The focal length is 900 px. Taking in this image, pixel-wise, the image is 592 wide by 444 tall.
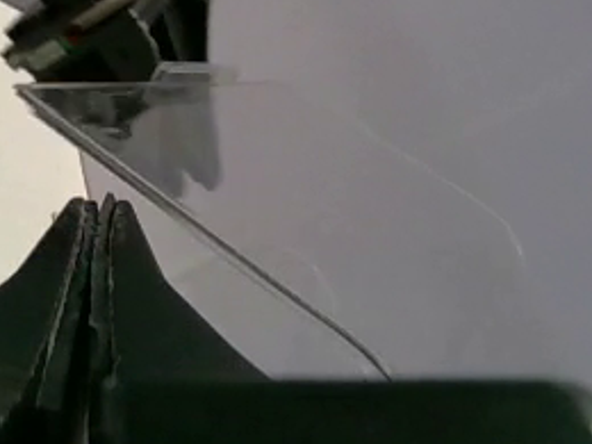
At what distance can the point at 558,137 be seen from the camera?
2.350ft

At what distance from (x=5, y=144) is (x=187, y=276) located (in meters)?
0.217

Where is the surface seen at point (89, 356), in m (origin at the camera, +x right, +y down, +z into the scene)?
(-0.020, 0.013, 0.085)

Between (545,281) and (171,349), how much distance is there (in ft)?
2.116

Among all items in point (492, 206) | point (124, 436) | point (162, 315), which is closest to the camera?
point (124, 436)

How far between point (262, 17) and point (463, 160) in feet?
0.830

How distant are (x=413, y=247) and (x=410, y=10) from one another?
209mm

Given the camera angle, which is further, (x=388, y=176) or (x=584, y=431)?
(x=388, y=176)

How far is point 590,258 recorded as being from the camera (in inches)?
27.18

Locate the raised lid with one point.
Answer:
[319, 201]

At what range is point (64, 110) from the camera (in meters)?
0.358

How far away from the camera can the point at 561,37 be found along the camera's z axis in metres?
0.731

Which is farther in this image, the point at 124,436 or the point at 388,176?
the point at 388,176

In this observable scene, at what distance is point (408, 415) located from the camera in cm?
3.6

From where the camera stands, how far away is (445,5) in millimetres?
780

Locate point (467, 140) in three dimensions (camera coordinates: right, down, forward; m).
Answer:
(0.135, -0.068, 0.750)

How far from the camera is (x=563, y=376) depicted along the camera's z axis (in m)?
0.683

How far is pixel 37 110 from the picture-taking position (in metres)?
0.365
